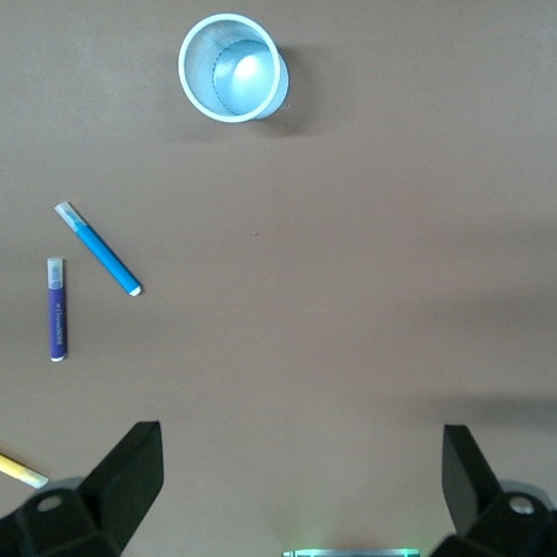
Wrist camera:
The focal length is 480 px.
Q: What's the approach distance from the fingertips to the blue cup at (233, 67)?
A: 359 millimetres
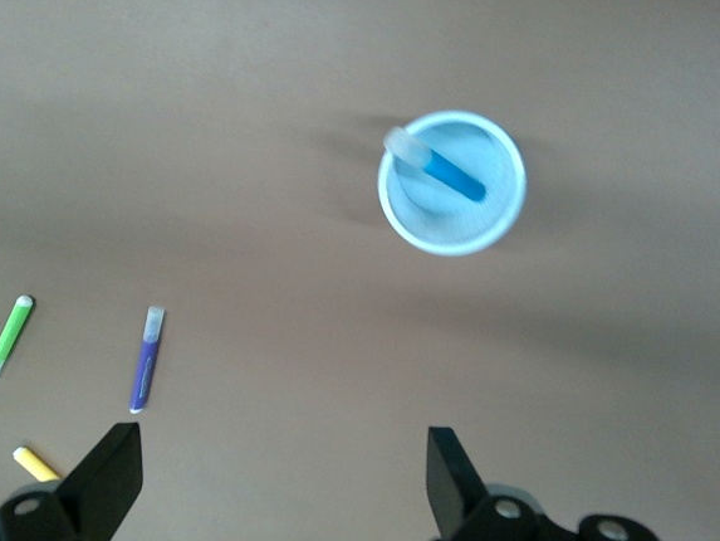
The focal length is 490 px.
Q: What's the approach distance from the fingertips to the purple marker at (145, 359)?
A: 340 millimetres
